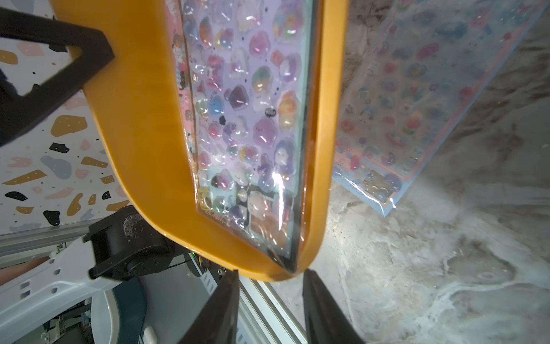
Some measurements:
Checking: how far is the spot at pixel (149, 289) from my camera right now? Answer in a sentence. The estimated depth of the spot at pixel (149, 289) from the camera is 21.4 inches.
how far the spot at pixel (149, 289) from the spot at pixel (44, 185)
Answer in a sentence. Between the spot at pixel (149, 289) and the spot at pixel (44, 185), the distance is 13.7 inches.
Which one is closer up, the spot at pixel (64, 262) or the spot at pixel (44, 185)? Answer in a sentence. Of the spot at pixel (44, 185) and the spot at pixel (64, 262), the one nearer the lens is the spot at pixel (64, 262).
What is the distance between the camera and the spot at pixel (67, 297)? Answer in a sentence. Measured from the camera, the spot at pixel (67, 297) is 8.9 inches away.
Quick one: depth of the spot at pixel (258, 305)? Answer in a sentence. The photo places the spot at pixel (258, 305) at a depth of 11.4 inches.
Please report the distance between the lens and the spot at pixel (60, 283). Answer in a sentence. The spot at pixel (60, 283) appears at a camera distance of 8.8 inches.
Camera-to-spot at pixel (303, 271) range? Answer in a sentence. The depth at the spot at pixel (303, 271) is 3.7 inches.
